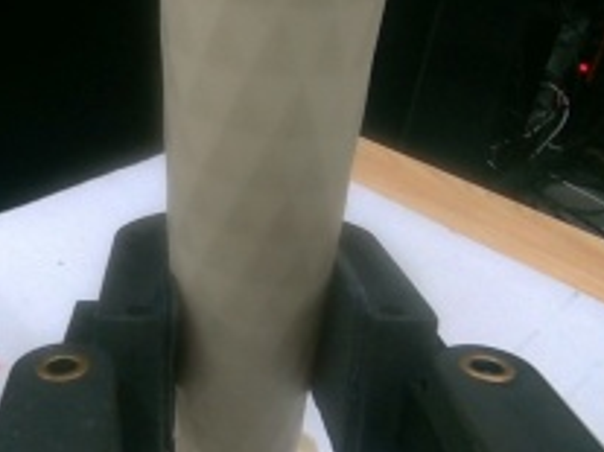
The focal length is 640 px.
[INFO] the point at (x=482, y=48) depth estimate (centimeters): 141.3
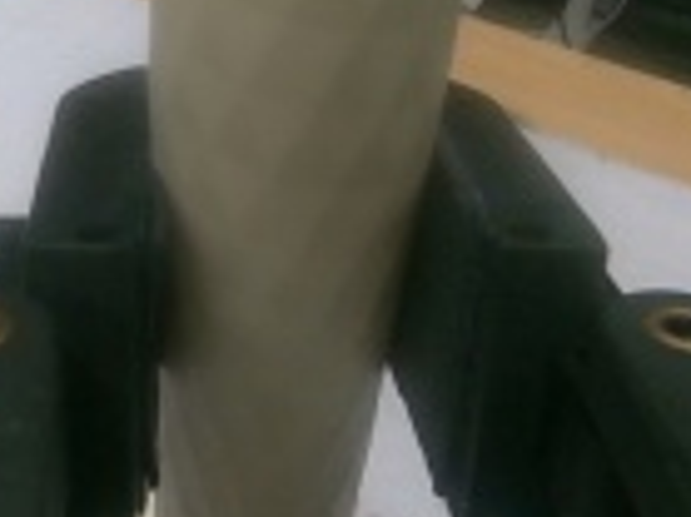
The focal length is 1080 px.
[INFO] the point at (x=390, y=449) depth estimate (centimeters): 30.3
